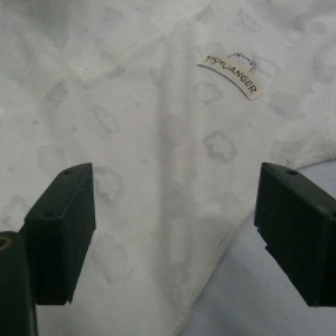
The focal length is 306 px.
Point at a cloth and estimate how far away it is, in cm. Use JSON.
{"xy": [132, 90], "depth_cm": 17.1}
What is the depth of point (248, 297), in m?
0.116
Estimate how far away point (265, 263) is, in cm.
12.2
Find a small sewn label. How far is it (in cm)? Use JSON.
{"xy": [231, 74], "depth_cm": 17.3}
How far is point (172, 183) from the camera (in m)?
0.141
